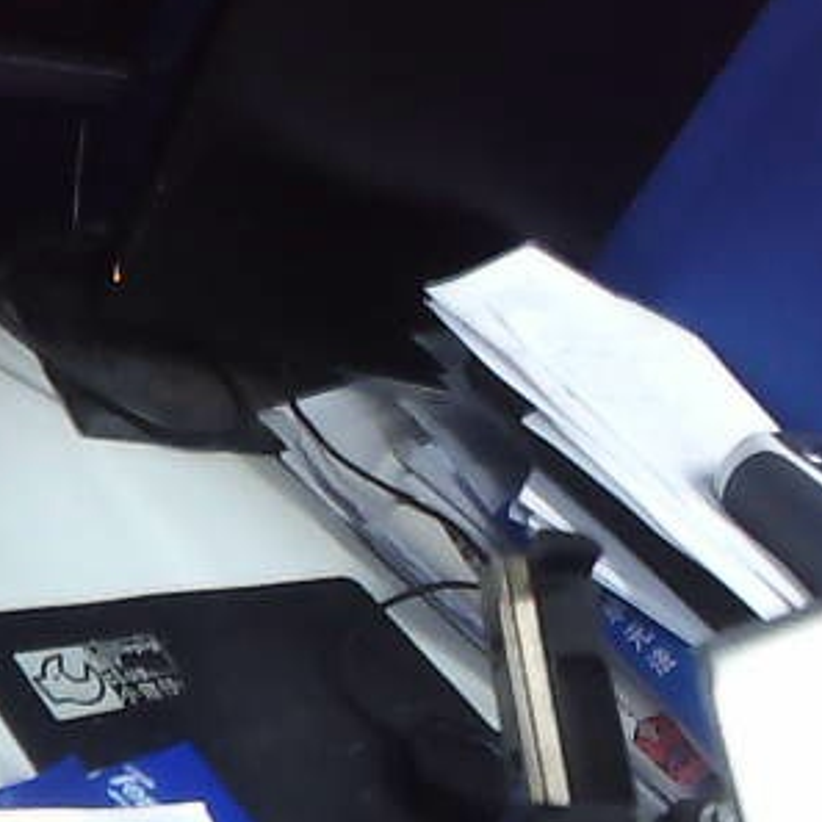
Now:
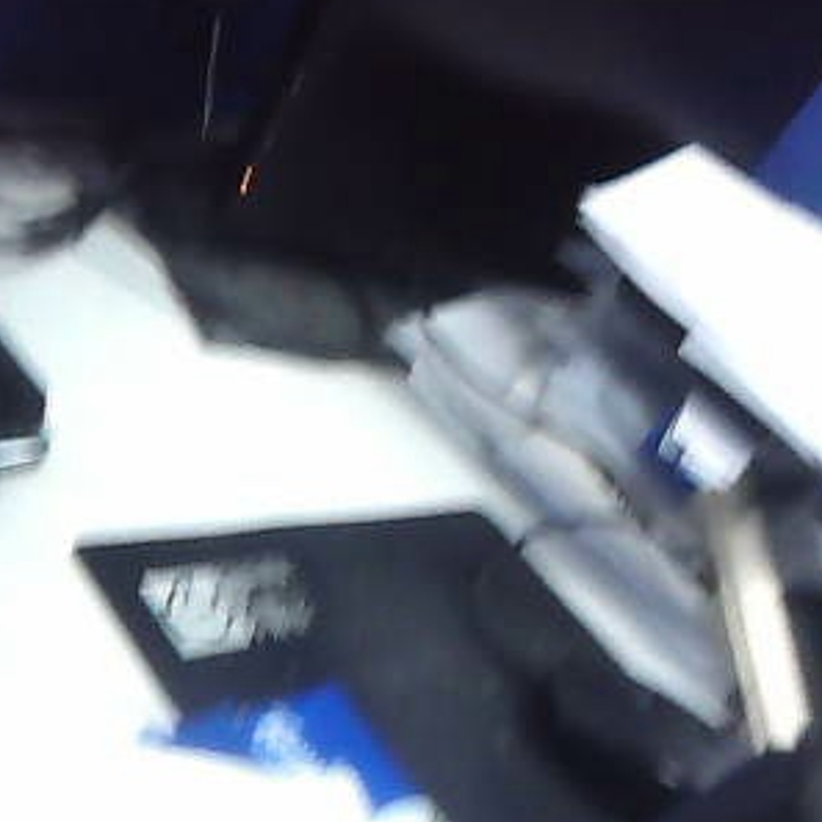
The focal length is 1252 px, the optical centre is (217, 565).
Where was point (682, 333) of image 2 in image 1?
[525, 404]
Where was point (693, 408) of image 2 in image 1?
[537, 473]
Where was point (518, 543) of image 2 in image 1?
[386, 607]
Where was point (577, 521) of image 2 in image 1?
[441, 585]
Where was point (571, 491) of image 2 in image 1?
[435, 556]
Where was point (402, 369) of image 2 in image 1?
[274, 450]
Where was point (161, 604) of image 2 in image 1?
[36, 669]
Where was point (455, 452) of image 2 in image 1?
[326, 524]
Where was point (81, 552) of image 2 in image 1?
out of view
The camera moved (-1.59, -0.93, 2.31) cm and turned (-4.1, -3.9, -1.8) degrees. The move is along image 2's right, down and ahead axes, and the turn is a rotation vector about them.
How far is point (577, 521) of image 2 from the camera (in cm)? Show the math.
Same point in image 1: (441, 585)
Lens distortion: small
With the camera's turn undone = (441, 585) rotated by (4.1, 3.9, 1.8) degrees = (531, 503)
Disparity in x = 531 - 577 = -46 px
Pixels from centre = 531 - 217 = 314 px
Depth = (focal length * move right - pixels from centre * move ahead) / disparity = (1252 * (-1.59) - 314 * 2.31) / (-46) = (-1990.68 - 725.34) / (-46) = -2716.02 / (-46) = 59.0 cm
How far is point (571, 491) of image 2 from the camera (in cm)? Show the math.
Same point in image 1: (435, 556)
Lens distortion: small
With the camera's turn undone = (435, 556) rotated by (4.1, 3.9, 1.8) degrees = (526, 474)
Disparity in x = 526 - 571 = -45 px
Pixels from centre = 526 - 217 = 309 px
Depth = (focal length * move right - pixels from centre * move ahead) / disparity = (1252 * (-1.59) - 309 * 2.31) / (-45) = (-1990.68 - 713.79) / (-45) = -2704.47 / (-45) = 60.1 cm
